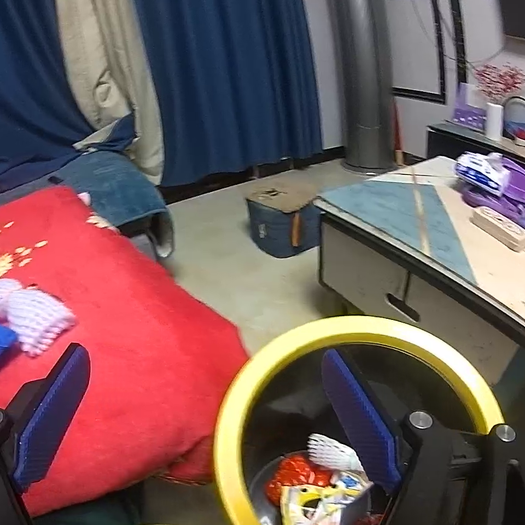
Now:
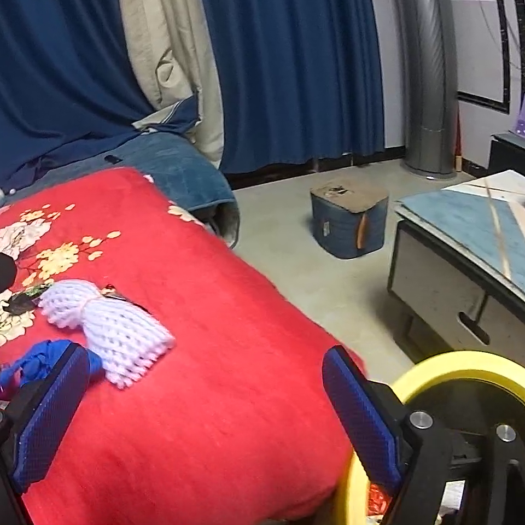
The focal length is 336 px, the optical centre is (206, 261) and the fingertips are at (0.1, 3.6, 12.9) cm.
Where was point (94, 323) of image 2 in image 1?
[13, 307]
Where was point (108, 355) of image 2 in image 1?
[21, 330]
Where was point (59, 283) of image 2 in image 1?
out of view
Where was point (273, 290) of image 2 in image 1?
[167, 277]
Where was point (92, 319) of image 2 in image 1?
[12, 305]
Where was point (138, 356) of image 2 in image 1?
[44, 330]
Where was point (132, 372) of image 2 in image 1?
[40, 343]
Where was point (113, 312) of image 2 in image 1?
[27, 298]
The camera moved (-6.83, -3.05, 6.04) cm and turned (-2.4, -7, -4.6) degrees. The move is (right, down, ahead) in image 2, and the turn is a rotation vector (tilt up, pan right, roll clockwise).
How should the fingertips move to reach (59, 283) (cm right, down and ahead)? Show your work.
In image 1: out of view, so can't triangulate
Depth ≈ 30.2 cm
Right of the camera ≈ -14.1 cm
Down from the camera ≈ 2.1 cm
Offset = (right, down, depth) - fingertips = (-14.1, 2.1, 30.2) - (0.1, 3.6, 12.9) = (-14.2, -1.5, 17.3) cm
Would the fingertips close on that exact spot? no
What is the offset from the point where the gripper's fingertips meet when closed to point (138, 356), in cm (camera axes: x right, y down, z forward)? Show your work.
In image 1: (44, 330)
Lens distortion: large, but it has little effect on this depth
With the camera's turn undone = (44, 330) rotated by (2.4, 7, 4.6) degrees = (89, 302)
Shift in y = 302 - 356 = -54 px
Pixels from centre = 302 - 261 = 41 px
Depth = (focal length * move down - pixels from centre * move ahead) / shift = (336 * (-3.05) - 41 * 6.04) / (-54) = (-1024.8 - 247.64) / (-54) = -1272.44 / (-54) = 23.6 cm
Right of the camera ≈ -5.0 cm
Down from the camera ≈ 6.9 cm
Offset = (right, down, depth) - fingertips = (-5.0, 6.9, 23.6) - (0.1, 3.6, 12.9) = (-5.1, 3.3, 10.7) cm
Would the fingertips close on that exact spot? no
